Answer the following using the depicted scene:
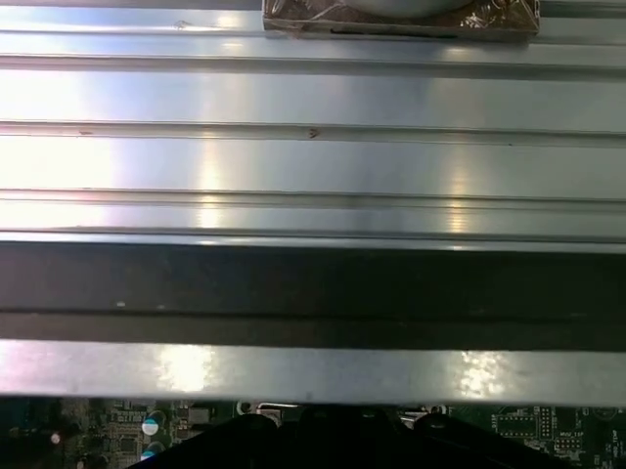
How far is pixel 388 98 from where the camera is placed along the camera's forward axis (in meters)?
0.229

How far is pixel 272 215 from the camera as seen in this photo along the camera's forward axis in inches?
8.97

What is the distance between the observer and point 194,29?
230 millimetres

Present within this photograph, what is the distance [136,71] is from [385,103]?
14.9cm

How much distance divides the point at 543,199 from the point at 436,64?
0.102m

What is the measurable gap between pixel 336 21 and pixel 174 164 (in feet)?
0.409

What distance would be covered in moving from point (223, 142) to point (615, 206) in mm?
235

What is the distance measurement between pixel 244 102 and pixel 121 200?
3.64 inches

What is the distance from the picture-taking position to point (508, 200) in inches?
8.97

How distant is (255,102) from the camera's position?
0.749 feet

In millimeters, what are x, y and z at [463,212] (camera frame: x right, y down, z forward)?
(90, -16, 228)

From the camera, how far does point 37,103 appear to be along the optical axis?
0.744 ft

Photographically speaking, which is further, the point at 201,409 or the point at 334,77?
the point at 334,77

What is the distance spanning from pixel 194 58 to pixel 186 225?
0.325 feet

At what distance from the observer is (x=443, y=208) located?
0.749 ft

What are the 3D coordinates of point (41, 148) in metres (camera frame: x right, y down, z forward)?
(-0.159, -0.054, 0.227)

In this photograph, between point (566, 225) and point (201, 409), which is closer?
point (201, 409)

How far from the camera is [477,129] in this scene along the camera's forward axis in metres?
0.226

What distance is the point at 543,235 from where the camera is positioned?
0.226 meters

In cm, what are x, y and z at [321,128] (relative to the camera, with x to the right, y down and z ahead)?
(0.6, -6.5, 23.0)

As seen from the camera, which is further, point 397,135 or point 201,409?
point 397,135
